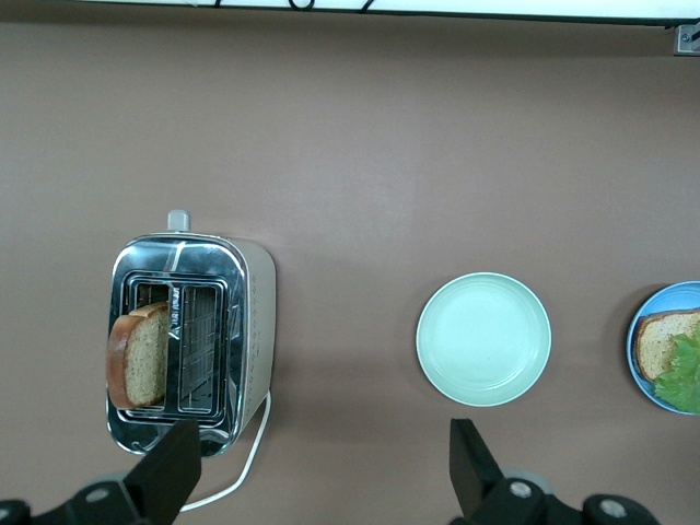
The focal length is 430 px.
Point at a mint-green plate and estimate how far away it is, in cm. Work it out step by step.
Position in the image: (485, 333)
Opposite edges: (483, 272), (483, 406)
Size in the image = 406 - 272 = 134 px
Physical size ≈ 19.9 cm
Depth = focal length × physical size / size in the image = 430 × 19.9 / 134 = 63.9 cm
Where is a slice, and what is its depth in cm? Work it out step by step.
Position in the image: (137, 350)
Opposite edges: (134, 407), (139, 308)
Size in the image = √((139 - 134)² + (407 - 308)²) = 99 px
Physical size ≈ 10.1 cm
Depth = focal length × physical size / size in the image = 430 × 10.1 / 99 = 43.9 cm
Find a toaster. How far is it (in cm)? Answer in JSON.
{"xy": [214, 279], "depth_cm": 45.9}
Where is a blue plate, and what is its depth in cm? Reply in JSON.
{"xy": [681, 295], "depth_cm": 62.8}
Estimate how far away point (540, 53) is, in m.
0.632
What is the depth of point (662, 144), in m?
0.634
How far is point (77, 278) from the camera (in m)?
0.643
